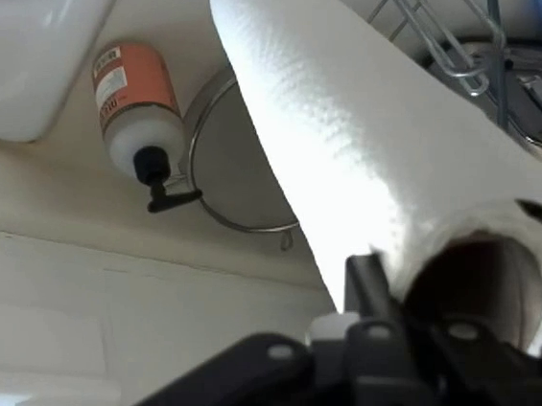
What is the true 3D distance from the point at (343, 160) to the point at (327, 107)? A rough figure will do.
Answer: 2 cm.
Ranking the point at (55, 132) and the point at (343, 160) by distance from the camera, which comes out farther?
(A) the point at (55, 132) (B) the point at (343, 160)
Answer: A
Depth reading at the point at (327, 107)?
(A) 19 cm (B) 28 cm
Answer: A
From the camera, how far is the point at (86, 312)?
(A) 130 cm (B) 61 cm (C) 274 cm
Answer: B
How far back from the lens is the point at (282, 290)?
(A) 304 cm (B) 595 cm (C) 156 cm (D) 80 cm
Answer: D
